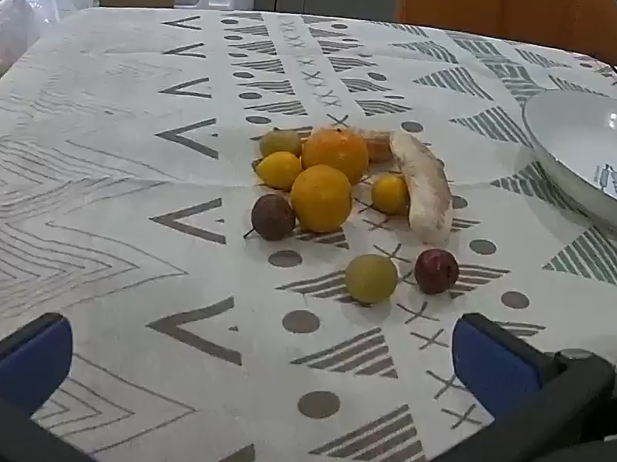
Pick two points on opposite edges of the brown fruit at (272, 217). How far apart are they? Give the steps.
Physical span ≈ 2.6 cm
Endpoints: (262, 196), (283, 238)
Span in the image = sqrt((283 - 262)^2 + (238 - 196)^2) = 47 px
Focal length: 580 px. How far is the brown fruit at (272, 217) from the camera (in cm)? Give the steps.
Distance from the camera = focal length * physical span / span in the image = 580 * 2.6 / 47 = 32.1 cm
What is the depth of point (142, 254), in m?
0.299
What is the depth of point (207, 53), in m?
0.534
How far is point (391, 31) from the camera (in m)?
0.637
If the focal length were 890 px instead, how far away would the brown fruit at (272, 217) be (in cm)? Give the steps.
Distance from the camera = focal length * physical span / span in the image = 890 * 2.6 / 47 = 49.2 cm
